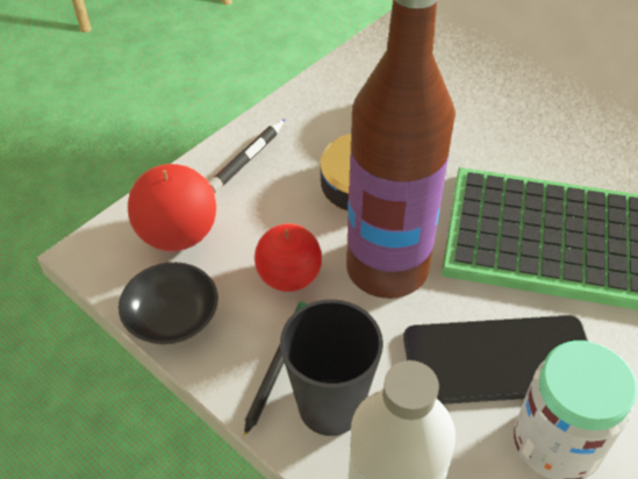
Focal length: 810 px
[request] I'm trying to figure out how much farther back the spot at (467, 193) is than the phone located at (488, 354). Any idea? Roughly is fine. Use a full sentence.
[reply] The spot at (467, 193) is more remote from the camera than the phone located at (488, 354) by 102 millimetres.
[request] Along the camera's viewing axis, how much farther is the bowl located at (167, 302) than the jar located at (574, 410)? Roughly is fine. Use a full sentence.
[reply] From the camera, the bowl located at (167, 302) is more distant than the jar located at (574, 410) by 171 millimetres.
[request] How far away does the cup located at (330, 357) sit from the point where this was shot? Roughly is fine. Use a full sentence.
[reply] The camera sees the cup located at (330, 357) at a depth of 641 millimetres.
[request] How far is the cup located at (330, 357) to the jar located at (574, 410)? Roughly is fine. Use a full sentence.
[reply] The 3D distance between the cup located at (330, 357) and the jar located at (574, 410) comes to 191 millimetres.
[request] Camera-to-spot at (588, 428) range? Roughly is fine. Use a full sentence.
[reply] In camera coordinates, the spot at (588, 428) has a depth of 541 millimetres.
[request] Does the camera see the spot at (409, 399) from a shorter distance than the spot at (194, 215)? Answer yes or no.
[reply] Yes
